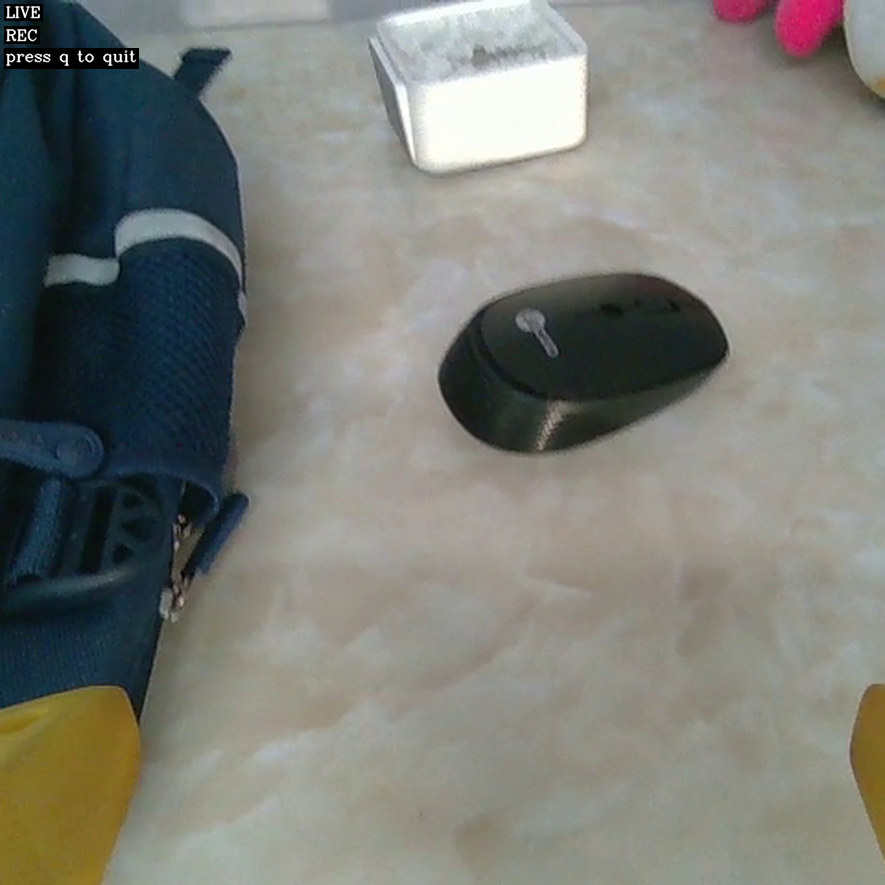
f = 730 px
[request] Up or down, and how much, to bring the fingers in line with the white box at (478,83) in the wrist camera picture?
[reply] Up 3.1 inches
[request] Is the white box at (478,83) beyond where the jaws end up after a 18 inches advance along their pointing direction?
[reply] No
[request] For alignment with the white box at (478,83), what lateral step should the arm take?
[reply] Left 0.2 inches
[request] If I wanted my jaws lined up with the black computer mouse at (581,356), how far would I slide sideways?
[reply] Right 1.1 inches
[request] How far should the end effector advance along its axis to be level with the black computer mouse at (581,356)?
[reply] 5.7 inches
